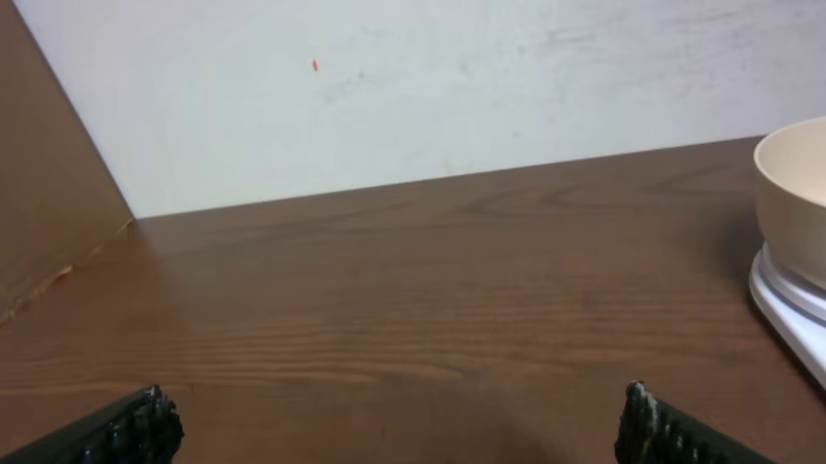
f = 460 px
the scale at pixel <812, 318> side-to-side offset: Right 9 in.
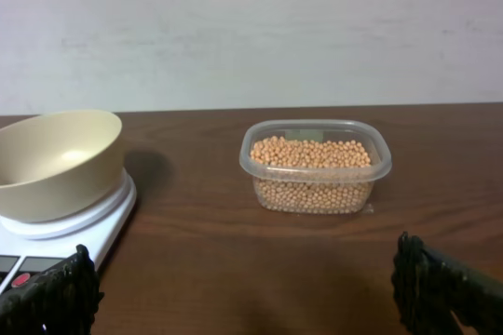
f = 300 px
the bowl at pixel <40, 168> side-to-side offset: Left 10 in.
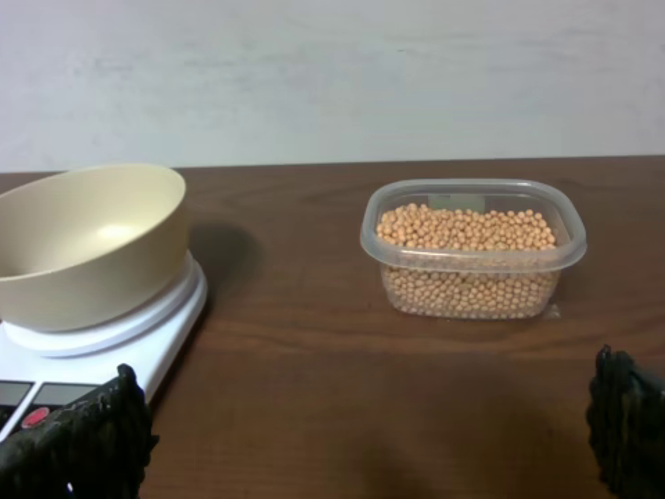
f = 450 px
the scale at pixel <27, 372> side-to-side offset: Left 9 in.
